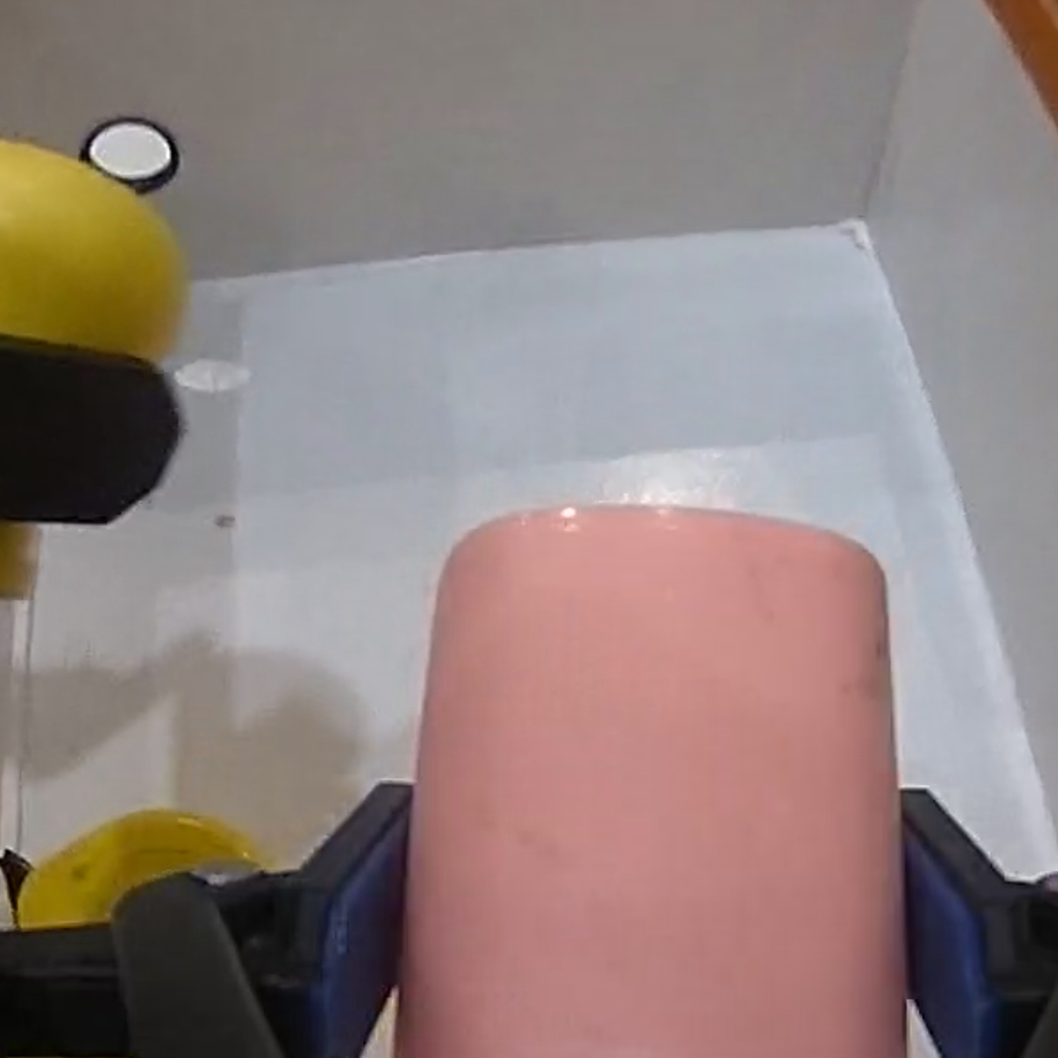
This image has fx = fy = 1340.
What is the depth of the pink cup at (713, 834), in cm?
11.8
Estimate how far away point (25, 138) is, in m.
0.265
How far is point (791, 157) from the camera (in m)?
0.311
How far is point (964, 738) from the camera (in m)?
0.263
